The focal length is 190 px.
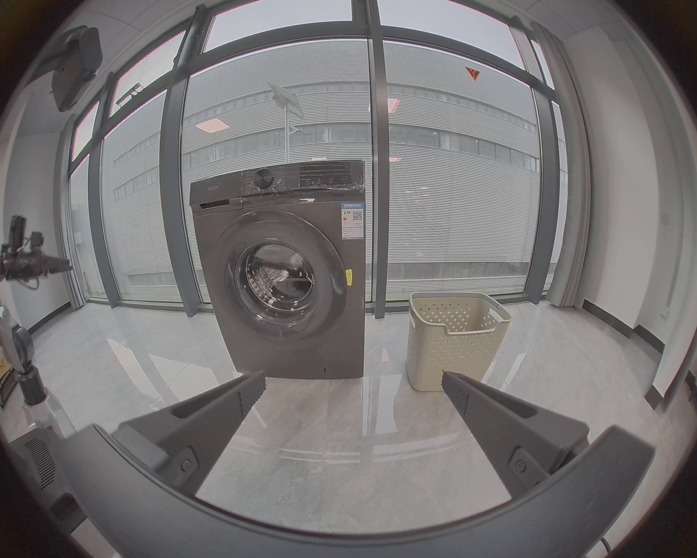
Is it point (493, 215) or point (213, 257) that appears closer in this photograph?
point (213, 257)

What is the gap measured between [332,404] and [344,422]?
9.2 cm

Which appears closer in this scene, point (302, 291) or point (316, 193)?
point (316, 193)

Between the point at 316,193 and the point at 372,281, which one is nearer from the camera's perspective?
the point at 316,193

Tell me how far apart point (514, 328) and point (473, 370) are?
0.745m

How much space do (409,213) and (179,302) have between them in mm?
2038

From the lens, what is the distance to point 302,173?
484 mm

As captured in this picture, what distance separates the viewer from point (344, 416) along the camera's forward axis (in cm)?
59.3

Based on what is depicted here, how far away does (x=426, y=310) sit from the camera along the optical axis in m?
0.794

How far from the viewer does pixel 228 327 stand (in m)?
0.655

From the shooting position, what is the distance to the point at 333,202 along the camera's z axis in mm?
514

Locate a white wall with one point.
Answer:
(623,217)

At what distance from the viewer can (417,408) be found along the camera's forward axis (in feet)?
1.979

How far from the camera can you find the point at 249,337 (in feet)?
2.198

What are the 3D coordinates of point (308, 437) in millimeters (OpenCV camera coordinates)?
(-140, 534, 509)

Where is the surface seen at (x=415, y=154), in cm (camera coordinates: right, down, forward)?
(40.8, -76.5, 99.8)

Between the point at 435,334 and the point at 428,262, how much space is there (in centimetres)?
79.3

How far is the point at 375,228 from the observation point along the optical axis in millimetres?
1078
